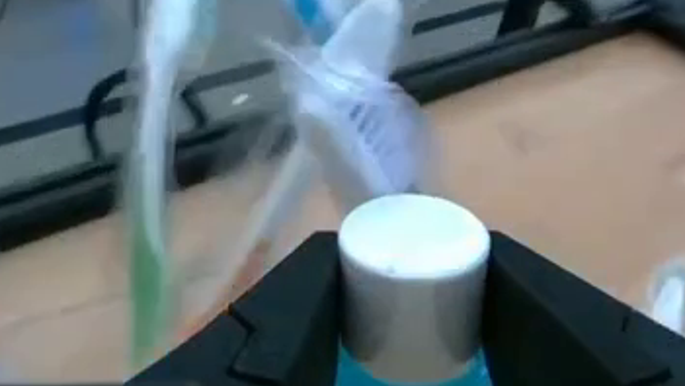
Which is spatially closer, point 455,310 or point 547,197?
point 455,310

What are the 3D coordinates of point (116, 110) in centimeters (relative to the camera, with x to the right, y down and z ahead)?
(-55.6, -20.5, 154.2)

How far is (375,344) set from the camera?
93 millimetres

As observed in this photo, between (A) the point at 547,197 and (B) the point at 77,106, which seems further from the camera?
(B) the point at 77,106

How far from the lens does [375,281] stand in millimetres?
89

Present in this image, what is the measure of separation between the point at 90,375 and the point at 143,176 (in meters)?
0.130

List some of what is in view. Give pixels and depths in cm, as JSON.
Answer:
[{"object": "small blue white-capped tube", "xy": [404, 297], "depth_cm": 8.9}]

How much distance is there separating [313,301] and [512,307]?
2.8 centimetres

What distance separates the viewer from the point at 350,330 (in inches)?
3.72

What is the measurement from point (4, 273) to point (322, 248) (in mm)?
216

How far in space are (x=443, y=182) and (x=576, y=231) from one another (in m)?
0.072

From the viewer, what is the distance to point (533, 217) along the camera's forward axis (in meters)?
0.333

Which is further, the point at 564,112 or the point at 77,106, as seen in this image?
the point at 77,106

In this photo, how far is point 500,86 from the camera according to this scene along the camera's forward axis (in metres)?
0.418

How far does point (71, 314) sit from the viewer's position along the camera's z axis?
0.834 feet

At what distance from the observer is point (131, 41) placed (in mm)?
1864

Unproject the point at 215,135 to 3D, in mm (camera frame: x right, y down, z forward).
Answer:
(-64, -30, 320)

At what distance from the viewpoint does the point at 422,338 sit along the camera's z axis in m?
0.091
